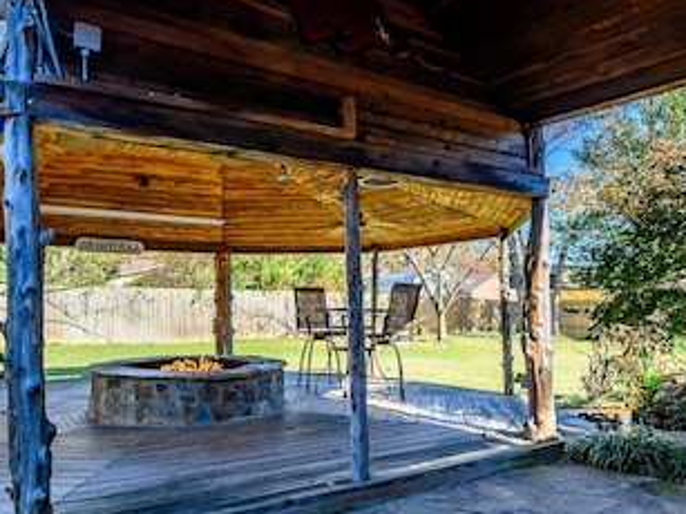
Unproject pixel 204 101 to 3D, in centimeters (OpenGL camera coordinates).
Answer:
(-75, 81, -323)

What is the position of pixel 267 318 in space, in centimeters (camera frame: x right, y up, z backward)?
(-222, -183, -1669)

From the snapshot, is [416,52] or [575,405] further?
[575,405]

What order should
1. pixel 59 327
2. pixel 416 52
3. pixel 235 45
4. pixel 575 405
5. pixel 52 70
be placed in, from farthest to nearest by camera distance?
pixel 59 327, pixel 575 405, pixel 416 52, pixel 235 45, pixel 52 70

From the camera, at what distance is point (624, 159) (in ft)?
43.4

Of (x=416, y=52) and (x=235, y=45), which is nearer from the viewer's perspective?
(x=235, y=45)

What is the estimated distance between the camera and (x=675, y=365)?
758 cm

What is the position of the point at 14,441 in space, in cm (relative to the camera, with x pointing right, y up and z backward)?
(-152, -85, -255)

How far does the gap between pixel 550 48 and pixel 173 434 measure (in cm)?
409

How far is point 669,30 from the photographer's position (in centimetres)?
371

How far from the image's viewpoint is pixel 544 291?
4.81 metres

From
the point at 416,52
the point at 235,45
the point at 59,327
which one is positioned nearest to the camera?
the point at 235,45

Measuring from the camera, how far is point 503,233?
7.43 m

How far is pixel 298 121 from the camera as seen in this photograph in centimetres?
355

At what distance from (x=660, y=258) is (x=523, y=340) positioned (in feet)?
3.88

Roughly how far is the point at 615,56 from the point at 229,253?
599 cm

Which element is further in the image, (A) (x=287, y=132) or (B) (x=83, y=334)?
(B) (x=83, y=334)

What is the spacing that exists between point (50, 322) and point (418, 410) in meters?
11.6

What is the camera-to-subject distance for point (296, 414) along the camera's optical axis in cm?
583

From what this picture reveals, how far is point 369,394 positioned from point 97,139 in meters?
4.70

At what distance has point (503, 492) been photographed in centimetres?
381

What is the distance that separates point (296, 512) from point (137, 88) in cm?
243

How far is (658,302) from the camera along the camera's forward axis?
178 inches
